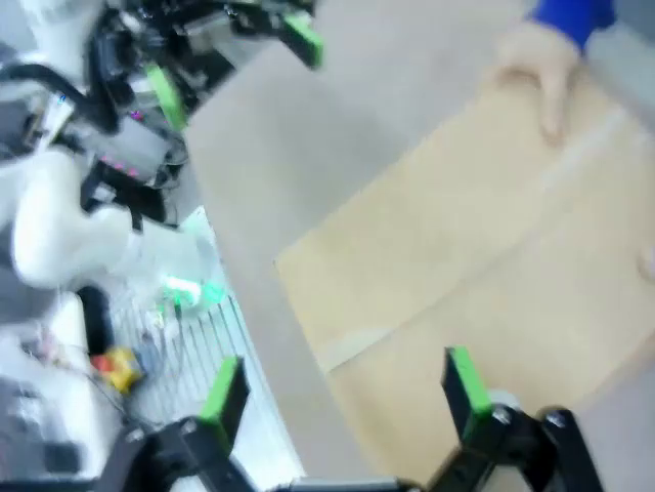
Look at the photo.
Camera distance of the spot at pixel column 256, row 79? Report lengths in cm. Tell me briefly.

Around 61.9 cm.

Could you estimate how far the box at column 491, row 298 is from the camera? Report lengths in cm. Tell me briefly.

It's 25.1 cm away.

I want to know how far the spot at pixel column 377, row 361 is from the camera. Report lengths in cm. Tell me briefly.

Roughly 27.4 cm.

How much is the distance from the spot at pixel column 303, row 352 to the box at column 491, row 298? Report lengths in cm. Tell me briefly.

roughly 23.8 cm

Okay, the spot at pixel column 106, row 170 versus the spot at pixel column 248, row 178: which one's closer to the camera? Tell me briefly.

The spot at pixel column 248, row 178.

